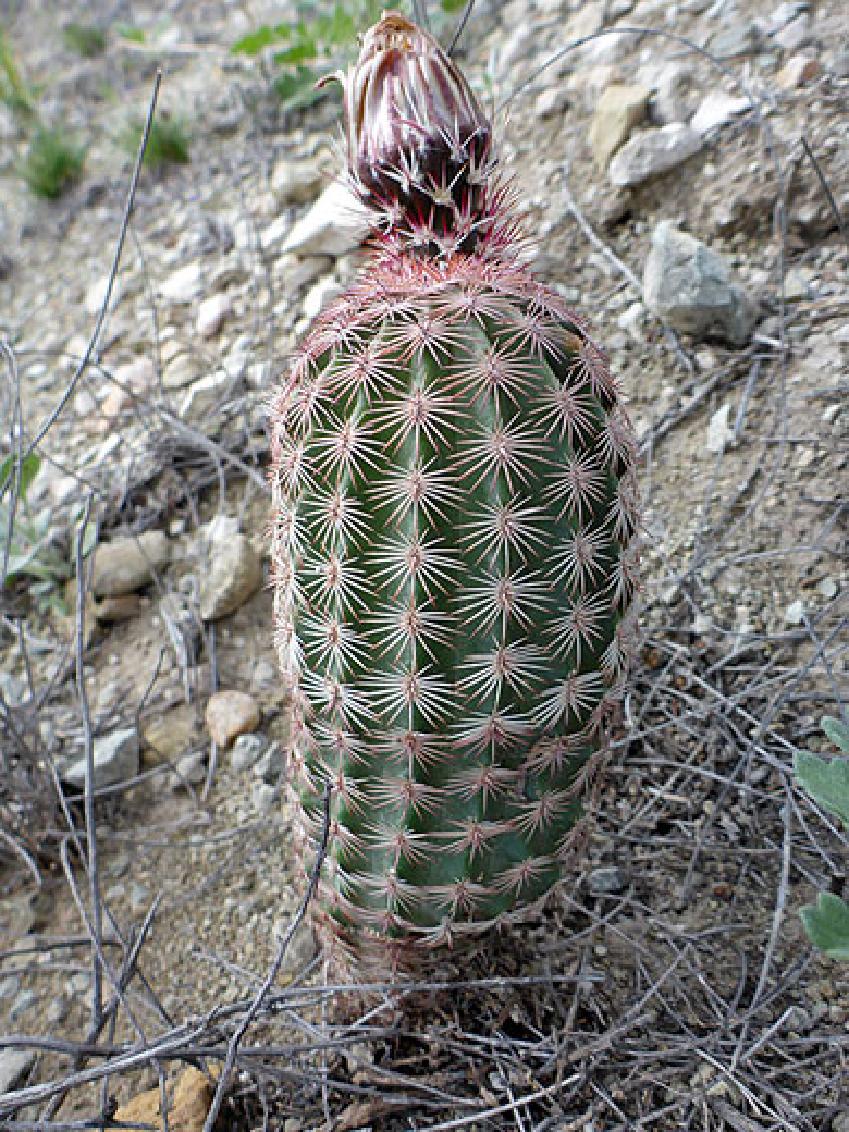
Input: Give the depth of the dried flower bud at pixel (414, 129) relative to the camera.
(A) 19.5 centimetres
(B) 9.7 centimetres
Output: (A) 19.5 centimetres
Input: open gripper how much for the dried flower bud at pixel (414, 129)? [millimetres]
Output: 19 millimetres
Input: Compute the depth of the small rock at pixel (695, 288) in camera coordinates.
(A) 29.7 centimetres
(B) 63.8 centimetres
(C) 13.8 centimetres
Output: (A) 29.7 centimetres
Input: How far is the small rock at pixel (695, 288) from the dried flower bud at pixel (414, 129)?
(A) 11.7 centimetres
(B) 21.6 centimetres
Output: (A) 11.7 centimetres
